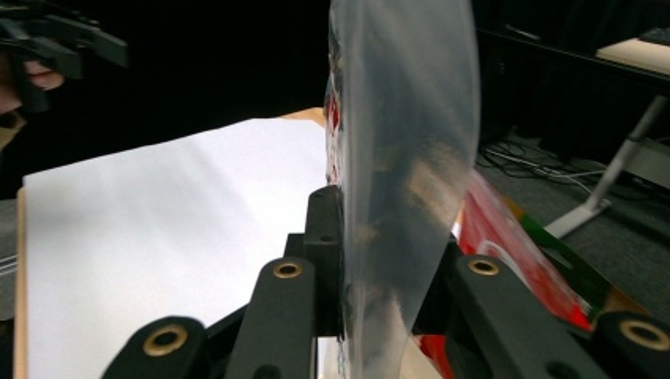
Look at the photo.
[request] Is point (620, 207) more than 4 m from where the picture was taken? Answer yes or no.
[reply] no
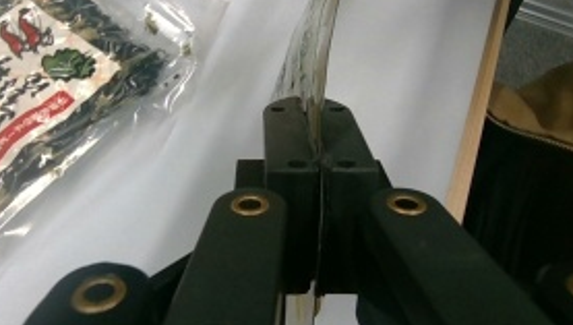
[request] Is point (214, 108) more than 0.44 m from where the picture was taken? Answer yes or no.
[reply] no
